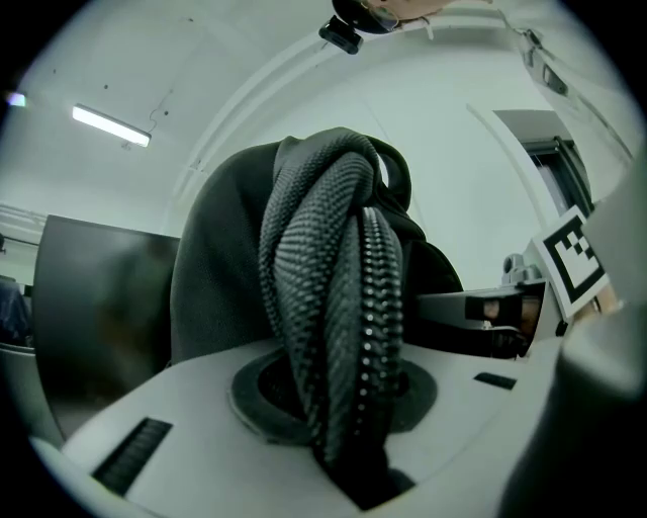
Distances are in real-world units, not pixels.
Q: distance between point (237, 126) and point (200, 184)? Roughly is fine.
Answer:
Looks like 122 centimetres.
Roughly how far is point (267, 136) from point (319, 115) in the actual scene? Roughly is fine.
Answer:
About 68 centimetres apart.
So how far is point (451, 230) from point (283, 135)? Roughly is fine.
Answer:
My estimate is 144 centimetres.
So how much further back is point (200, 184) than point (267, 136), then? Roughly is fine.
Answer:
By about 57 centimetres.
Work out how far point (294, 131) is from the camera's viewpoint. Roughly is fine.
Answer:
The depth is 103 centimetres.
